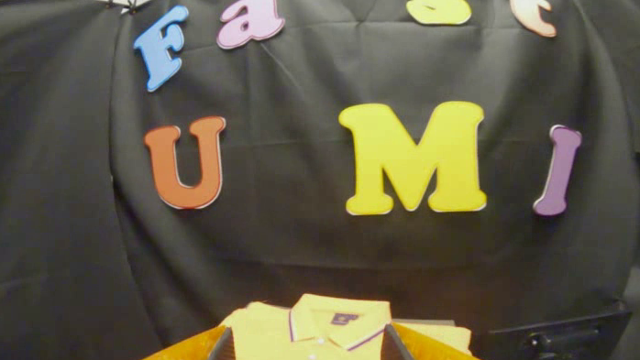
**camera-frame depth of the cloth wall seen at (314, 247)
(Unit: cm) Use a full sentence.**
Looking through the camera, the cloth wall seen at (314, 247) is about 79.4 centimetres away.

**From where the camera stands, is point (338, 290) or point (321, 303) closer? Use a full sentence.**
Looking at point (338, 290) and point (321, 303), what sits nearer the lens is point (321, 303).

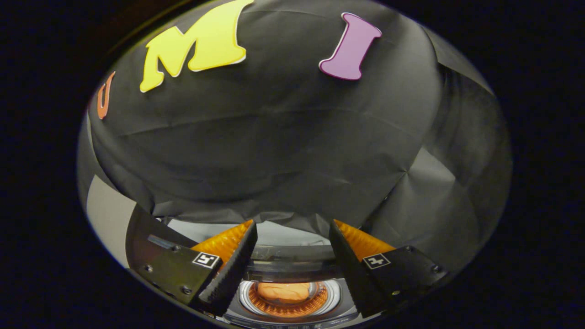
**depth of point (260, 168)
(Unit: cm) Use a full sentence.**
Looking through the camera, point (260, 168) is about 55.8 centimetres away.

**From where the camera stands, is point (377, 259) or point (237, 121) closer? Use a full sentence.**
Looking at point (377, 259) and point (237, 121), what sits nearer the lens is point (377, 259).

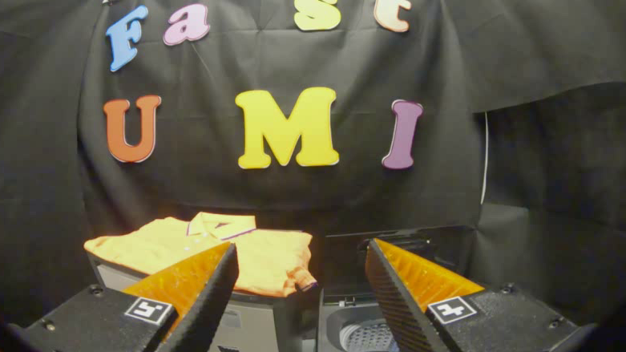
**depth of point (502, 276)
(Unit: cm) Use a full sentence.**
Looking through the camera, point (502, 276) is about 67.5 centimetres away.

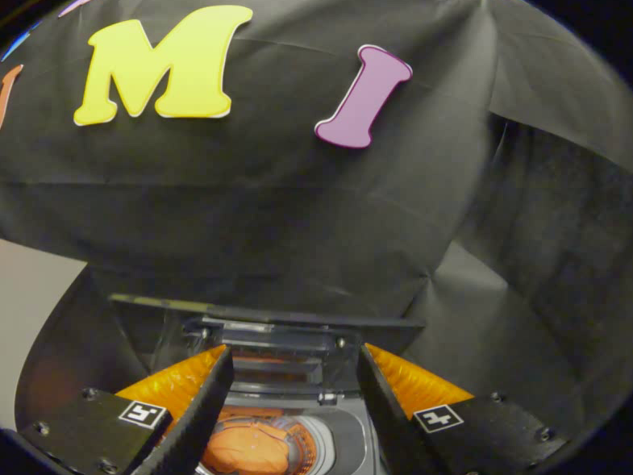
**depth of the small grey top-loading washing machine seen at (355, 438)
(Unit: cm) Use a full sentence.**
Looking through the camera, the small grey top-loading washing machine seen at (355, 438) is about 31.0 centimetres away.

